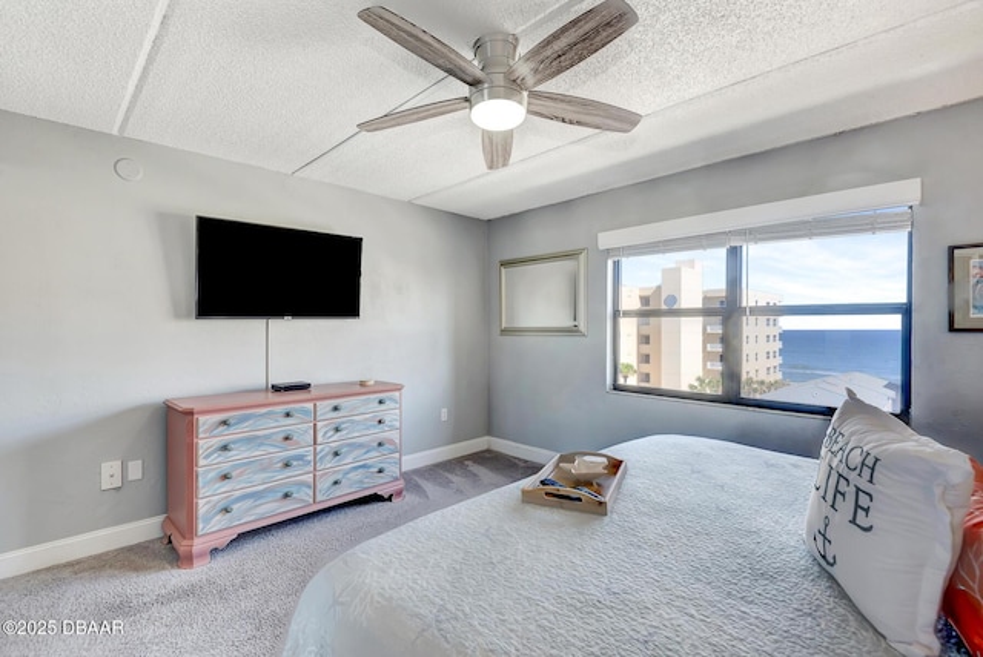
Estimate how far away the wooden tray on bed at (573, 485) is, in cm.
152.2
